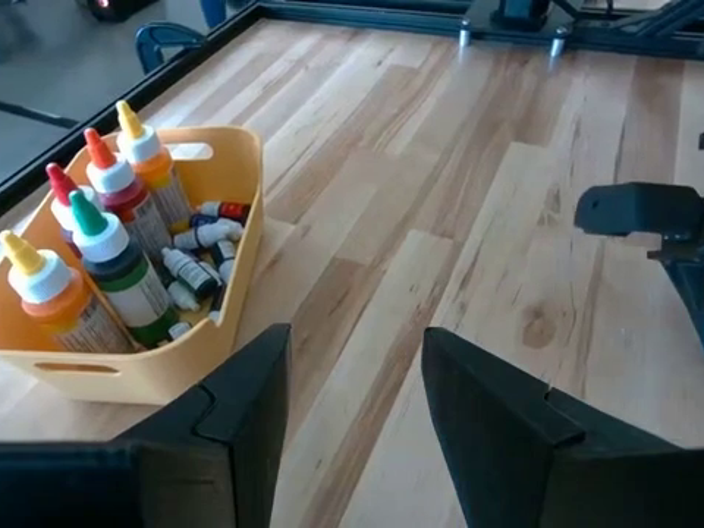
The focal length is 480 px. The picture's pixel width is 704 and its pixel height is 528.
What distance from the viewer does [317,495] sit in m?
0.256

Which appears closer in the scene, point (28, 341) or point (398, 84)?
point (28, 341)

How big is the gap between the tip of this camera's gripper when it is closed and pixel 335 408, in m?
0.192

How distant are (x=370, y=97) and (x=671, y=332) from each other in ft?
1.197

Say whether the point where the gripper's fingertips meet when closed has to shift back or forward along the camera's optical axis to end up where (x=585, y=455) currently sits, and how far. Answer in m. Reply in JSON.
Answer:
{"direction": "back", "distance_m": 0.052}

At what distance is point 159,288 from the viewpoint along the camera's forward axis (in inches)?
11.83

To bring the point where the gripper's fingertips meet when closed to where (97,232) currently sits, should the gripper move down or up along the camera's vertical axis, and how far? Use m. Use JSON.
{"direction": "up", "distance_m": 0.038}

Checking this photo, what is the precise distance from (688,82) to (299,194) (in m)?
0.418

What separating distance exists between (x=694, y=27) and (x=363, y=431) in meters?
0.574

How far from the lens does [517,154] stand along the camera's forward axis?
1.461 ft

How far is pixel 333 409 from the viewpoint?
0.288 m

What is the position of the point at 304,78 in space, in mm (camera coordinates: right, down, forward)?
(-58, -223, 572)

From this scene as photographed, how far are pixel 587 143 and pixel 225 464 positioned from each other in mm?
480

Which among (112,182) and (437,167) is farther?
(437,167)

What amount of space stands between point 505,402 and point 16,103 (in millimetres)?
3175

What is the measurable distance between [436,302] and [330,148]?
0.209 meters

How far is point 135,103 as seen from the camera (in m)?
0.552

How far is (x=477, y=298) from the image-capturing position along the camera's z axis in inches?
13.37

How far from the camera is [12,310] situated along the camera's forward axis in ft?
0.890

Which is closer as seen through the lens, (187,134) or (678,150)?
(187,134)

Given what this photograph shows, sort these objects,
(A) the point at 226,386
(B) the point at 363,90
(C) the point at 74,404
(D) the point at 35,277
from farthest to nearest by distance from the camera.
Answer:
(B) the point at 363,90 > (C) the point at 74,404 > (D) the point at 35,277 > (A) the point at 226,386

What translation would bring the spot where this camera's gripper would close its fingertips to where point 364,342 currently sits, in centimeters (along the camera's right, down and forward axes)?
(0.5, 3.2, 21.0)

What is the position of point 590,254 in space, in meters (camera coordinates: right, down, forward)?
(0.175, -0.007, 0.361)

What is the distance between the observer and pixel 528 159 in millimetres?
441

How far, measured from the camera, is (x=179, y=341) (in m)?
0.231

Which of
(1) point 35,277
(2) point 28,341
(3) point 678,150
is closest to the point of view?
(1) point 35,277

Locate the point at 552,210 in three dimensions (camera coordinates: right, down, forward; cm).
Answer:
(16.1, -4.3, 39.5)
